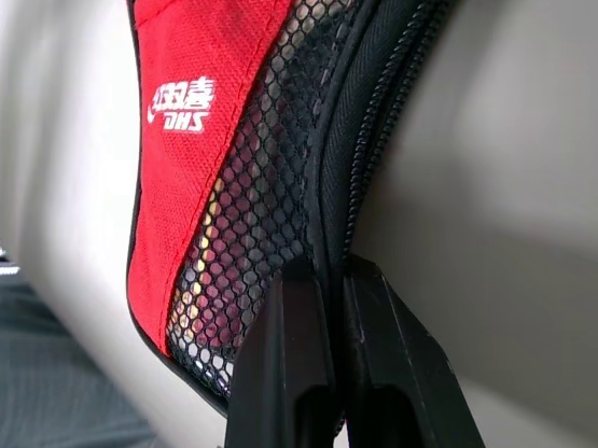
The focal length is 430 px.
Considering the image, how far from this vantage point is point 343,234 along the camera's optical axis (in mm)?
86

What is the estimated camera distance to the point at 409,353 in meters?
0.066

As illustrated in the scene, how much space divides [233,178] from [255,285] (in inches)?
1.11

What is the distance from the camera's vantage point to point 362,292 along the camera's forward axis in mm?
76

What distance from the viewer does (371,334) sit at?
6.9cm

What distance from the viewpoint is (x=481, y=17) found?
9.1 centimetres

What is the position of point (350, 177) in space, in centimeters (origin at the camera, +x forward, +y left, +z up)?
(8.8, -1.1, 1.0)

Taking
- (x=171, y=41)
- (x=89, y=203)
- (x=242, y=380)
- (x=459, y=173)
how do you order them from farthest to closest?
1. (x=89, y=203)
2. (x=171, y=41)
3. (x=459, y=173)
4. (x=242, y=380)

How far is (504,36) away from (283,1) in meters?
0.050

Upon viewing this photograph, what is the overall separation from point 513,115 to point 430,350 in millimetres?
51

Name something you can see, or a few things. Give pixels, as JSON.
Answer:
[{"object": "mesh pocket", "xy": [265, 218]}]

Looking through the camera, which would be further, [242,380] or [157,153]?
[157,153]

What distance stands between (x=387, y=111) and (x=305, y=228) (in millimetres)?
32

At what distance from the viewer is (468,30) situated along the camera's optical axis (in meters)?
0.093

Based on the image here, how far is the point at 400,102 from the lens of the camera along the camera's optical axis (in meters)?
0.098

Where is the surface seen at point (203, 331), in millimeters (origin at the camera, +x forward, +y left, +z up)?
(117, 27, -30)

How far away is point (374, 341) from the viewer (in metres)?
0.067

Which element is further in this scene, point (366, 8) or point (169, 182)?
point (169, 182)
